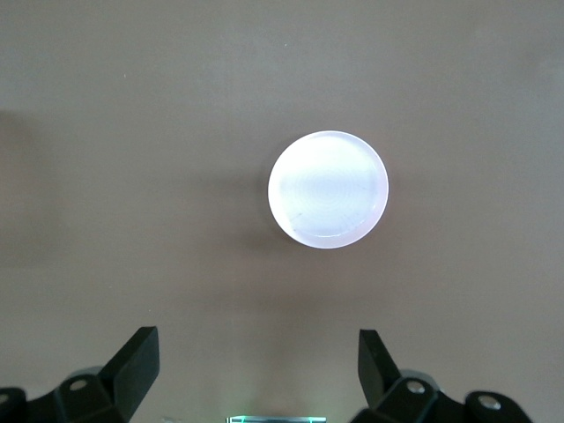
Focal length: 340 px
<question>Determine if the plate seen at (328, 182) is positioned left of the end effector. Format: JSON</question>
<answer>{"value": false}</answer>
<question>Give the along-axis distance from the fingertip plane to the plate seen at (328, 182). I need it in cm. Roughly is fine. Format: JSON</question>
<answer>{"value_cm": 38}</answer>
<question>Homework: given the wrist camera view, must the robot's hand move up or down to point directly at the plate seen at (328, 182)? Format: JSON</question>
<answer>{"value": "up"}</answer>
